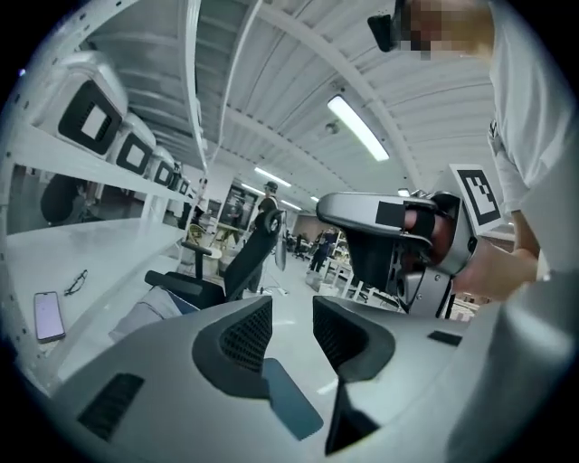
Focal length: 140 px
> Verify: point <243, 108> has smaller depth from the camera than point <237, 191>.
a. No b. Yes
b
> Is the separation between point <312, 343> and the camera under 90 centimetres?
a. Yes b. No
b
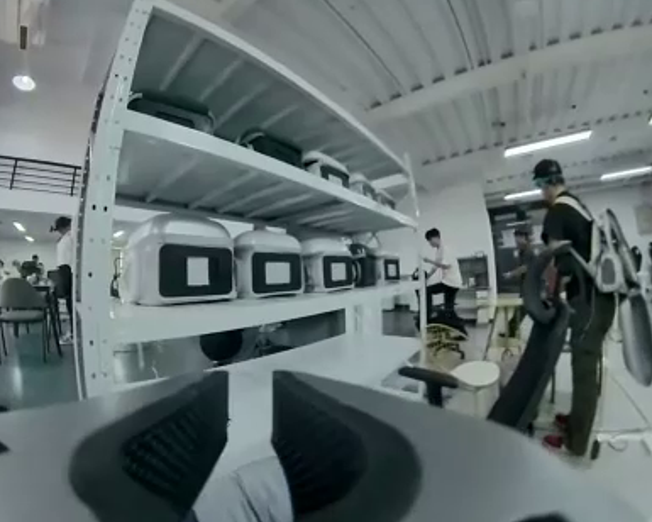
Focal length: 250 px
> Verify: point <166, 161> has smaller depth from the camera than point <90, 48>.
a. Yes b. No
a
> Is the separation between point <202, 99> and the camera under 40 centimetres?
a. Yes b. No
b
